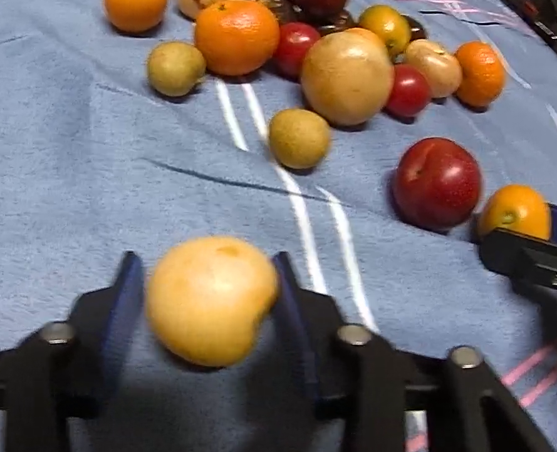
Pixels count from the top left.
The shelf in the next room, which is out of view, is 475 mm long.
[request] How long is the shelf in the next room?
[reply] 475 mm long
[request] Tell me the distance from the viewpoint to the spot at (148, 7).
[reply] 0.176 meters.
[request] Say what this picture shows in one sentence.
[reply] A black gripper has its fingers around a yellowish round fruit on a blue striped cloth, with other colourful fruits lying nearby.
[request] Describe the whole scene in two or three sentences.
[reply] A black two-fingered gripper reaches over a blue cloth with white and pink stripes, with a round, pale yellow fruit between its fingers. More round fruits in orange, red and yellow are spread over the cloth, mostly toward the top of the picture. Part of another black object shows at the right edge.
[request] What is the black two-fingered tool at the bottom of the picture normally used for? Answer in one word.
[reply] Gripping
[request] I'd like the distance from the camera to the pale yellow fruit at (210, 300).
[reply] 0.099 meters.
[request] depth of the spot at (322, 237)
[reply] 0.141 meters.
[request] Please compare the spot at (41, 281) and the spot at (265, 181) and say which is nearer to the camera.
[reply] The spot at (41, 281).
